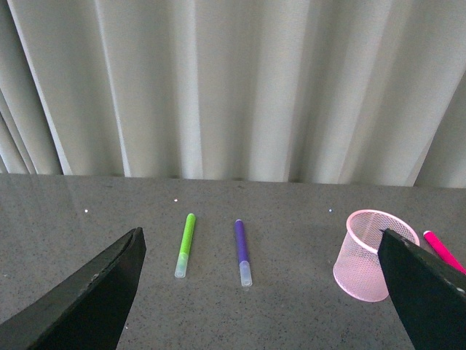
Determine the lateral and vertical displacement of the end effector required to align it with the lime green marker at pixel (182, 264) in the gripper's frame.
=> 8.3 centimetres left, 25.2 centimetres down
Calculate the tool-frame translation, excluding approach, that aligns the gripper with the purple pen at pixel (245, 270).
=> 0.9 centimetres right, 25.6 centimetres down
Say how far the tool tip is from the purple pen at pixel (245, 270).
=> roughly 33.9 centimetres
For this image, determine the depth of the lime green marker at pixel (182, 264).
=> roughly 42.7 centimetres
